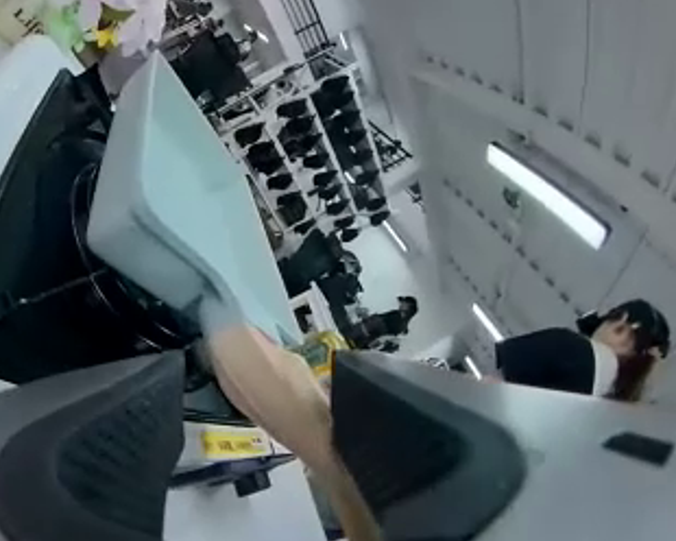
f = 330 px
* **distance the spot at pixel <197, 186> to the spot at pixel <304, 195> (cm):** 294.9
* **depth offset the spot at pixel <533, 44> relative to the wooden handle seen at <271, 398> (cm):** 174.1
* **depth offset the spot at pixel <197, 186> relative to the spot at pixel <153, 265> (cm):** 14.7
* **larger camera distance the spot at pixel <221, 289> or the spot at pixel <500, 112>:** spot at pixel <500, 112>
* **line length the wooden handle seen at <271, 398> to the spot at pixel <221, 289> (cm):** 4.7
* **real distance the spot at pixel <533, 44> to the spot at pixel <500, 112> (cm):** 61.8
